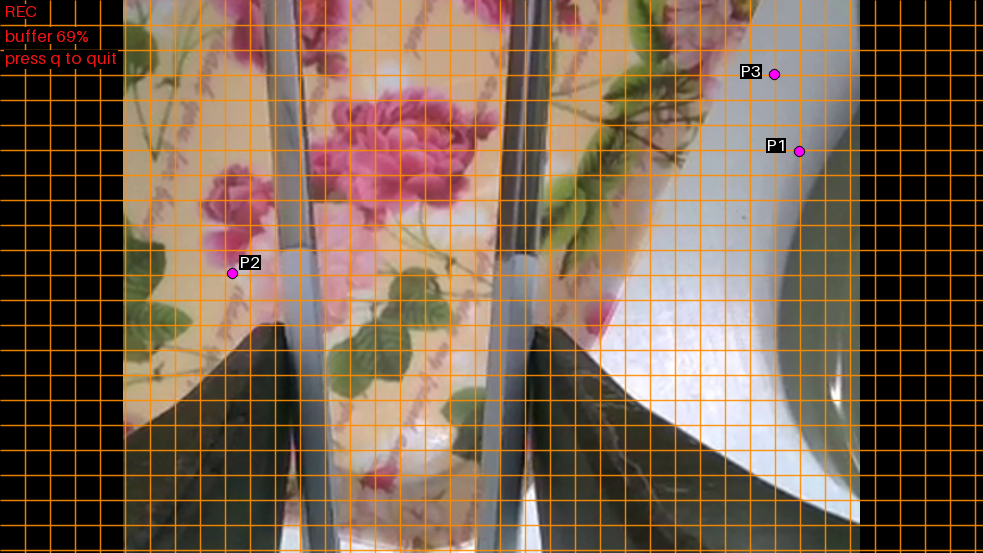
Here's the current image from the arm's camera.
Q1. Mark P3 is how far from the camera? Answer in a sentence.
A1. From where the picture was taken, mark P3 is about 23.3cm away.

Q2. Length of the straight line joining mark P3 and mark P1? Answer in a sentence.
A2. The distance separating mark P3 and mark P1 is roughly 2.2cm.

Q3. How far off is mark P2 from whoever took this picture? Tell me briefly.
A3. The z-distance from the camera to mark P2 is 21.2cm.

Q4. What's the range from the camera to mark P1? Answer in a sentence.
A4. As far as I can tell, mark P1 is 24.3cm from the camera.

